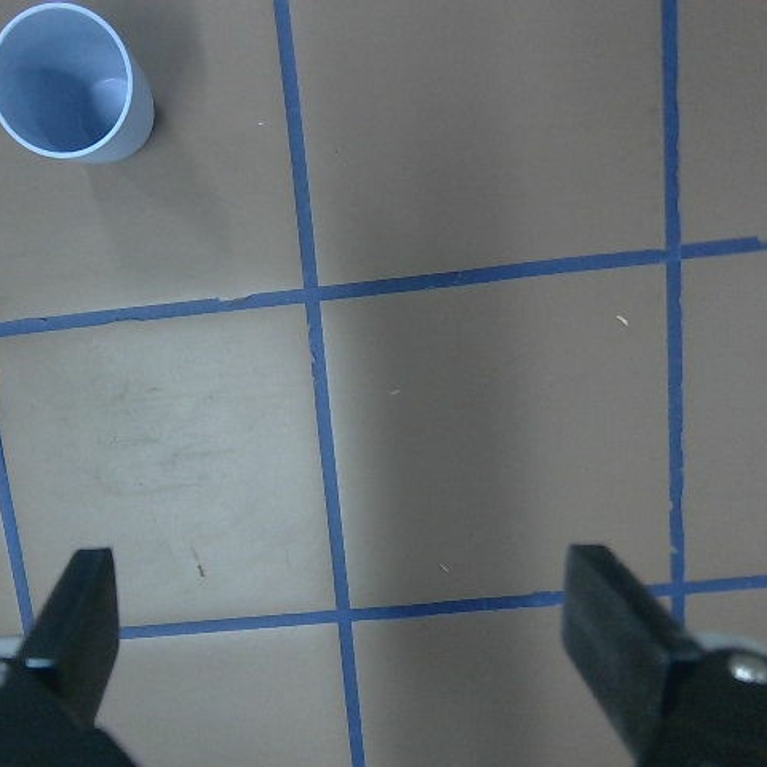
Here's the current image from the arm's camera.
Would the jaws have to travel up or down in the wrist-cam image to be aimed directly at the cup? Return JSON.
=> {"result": "up"}
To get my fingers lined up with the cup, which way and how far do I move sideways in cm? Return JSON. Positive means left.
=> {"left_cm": 15.5}
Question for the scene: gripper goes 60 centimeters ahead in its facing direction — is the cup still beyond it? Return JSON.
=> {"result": false}
